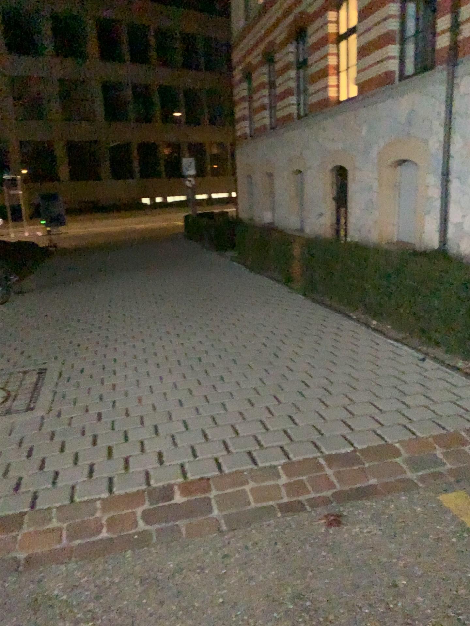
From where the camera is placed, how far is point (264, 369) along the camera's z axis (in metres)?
4.43

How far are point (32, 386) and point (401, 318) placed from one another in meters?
3.40

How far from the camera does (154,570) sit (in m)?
2.19

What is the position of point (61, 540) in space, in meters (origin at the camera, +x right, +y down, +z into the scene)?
(-0.81, 1.10, 2.43)

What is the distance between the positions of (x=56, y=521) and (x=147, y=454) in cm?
66

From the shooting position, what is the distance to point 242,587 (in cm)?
205

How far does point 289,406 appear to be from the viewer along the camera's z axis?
3637 mm

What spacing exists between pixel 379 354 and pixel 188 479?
2.39m

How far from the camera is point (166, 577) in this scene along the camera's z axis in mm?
2139

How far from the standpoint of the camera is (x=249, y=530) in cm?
240

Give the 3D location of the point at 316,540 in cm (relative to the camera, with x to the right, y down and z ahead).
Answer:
(36, 104, 230)

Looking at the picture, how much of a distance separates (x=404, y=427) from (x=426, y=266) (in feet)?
6.11

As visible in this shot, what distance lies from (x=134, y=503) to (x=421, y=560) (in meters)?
1.38

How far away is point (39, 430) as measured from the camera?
3.54 m

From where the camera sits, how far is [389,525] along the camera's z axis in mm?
2352

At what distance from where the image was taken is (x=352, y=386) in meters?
3.89

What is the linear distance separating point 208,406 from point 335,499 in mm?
1381

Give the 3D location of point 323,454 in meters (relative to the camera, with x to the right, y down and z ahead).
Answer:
(0.51, 0.85, 2.97)
